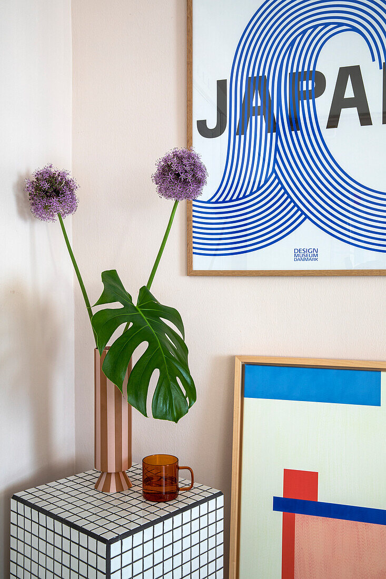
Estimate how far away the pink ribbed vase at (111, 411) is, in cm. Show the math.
Opposite edges: (107, 348), (107, 492)
True size ≈ 34.2 cm
Size in pixels = 492 - 348 = 144 px
Focal length ≈ 490 px
Depth = focal length · true size / size in pixels = 490 · 34.2 / 144 = 116.4 cm
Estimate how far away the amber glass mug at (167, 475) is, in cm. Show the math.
Opposite edges: (142, 478), (193, 478)
True size ≈ 11.7 cm
Size in pixels = 193 - 142 = 51 px
Depth = focal length · true size / size in pixels = 490 · 11.7 / 51 = 112.4 cm
